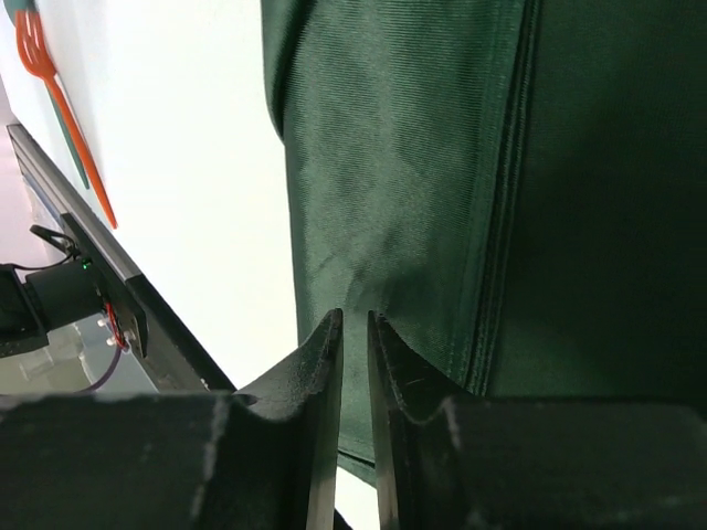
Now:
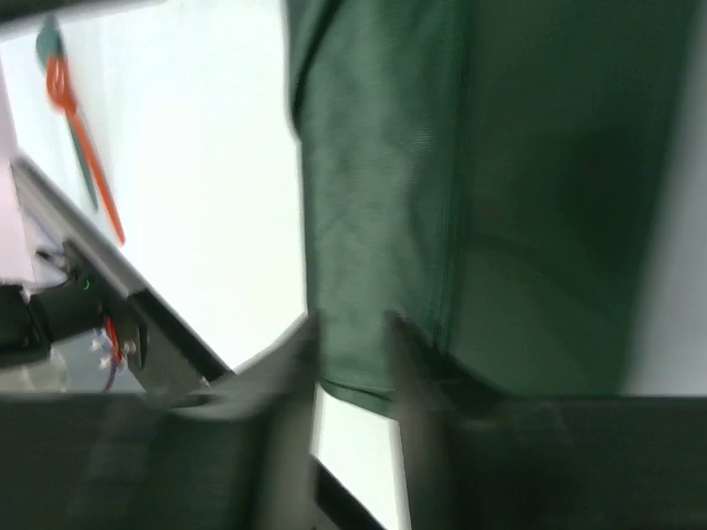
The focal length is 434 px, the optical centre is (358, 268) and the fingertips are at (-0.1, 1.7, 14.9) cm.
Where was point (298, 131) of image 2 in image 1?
[284, 135]
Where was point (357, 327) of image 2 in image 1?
[357, 386]
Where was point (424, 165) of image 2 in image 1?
[454, 195]
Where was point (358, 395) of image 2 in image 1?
[356, 465]
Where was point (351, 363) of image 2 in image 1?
[351, 430]
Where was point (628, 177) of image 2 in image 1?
out of view
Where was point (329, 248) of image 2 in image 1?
[324, 291]
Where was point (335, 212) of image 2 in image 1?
[332, 247]
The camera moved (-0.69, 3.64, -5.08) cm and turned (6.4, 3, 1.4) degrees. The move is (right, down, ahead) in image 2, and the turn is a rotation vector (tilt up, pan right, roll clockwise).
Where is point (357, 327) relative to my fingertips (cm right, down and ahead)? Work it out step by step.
Match in image 1: (357, 386)
Lens distortion: small
Without the rotation = (357, 386) rotated by (-6.4, -3, -1.4) degrees = (337, 440)
Shift in y = 440 − 327 = 113 px
Pixels from centre = 440 − 268 = 172 px
Depth = (focal length × move down − pixels from centre × move ahead) / shift = (434 × 3.64 − 172 × (-5.08)) / 113 = (1579.76 − (-873.76)) / 113 = 2453.52 / 113 = 21.7 cm
Right of the camera = (x − centre x) × depth / focal length = (357 − 358) × 21.7 / 434 = 0.0 cm
Down from the camera = (y − centre y) × depth / focal length = (327 − 268) × 21.7 / 434 = 2.9 cm
From the fingertips = (right, down, depth) − fingertips = (0.0, 2.9, 21.7) − (-0.1, 1.7, 14.9) = (0.1, 1.2, 6.8) cm
Is that point where the fingertips would close? no
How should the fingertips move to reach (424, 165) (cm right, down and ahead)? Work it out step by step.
Match in image 1: (454, 195)
Lens distortion: small
Without the rotation = (454, 195) rotated by (-6.4, -3, -1.4) degrees = (428, 243)
Shift in y = 243 − 165 = 78 px
Pixels from centre = 243 − 268 = -25 px
Depth = (focal length × move down − pixels from centre × move ahead) / shift = (434 × 3.64 − (-25) × (-5.08)) / 78 = (1579.76 − 127) / 78 = 1452.76 / 78 = 18.6 cm
Right of the camera = (x − centre x) × depth / focal length = (424 − 358) × 18.6 / 434 = 2.8 cm
Down from the camera = (y − centre y) × depth / focal length = (165 − 268) × 18.6 / 434 = -4.4 cm
From the fingertips = (right, down, depth) − fingertips = (2.8, -4.4, 18.6) − (-0.1, 1.7, 14.9) = (2.9, -6.1, 3.7) cm
Is that point where the fingertips would close? no
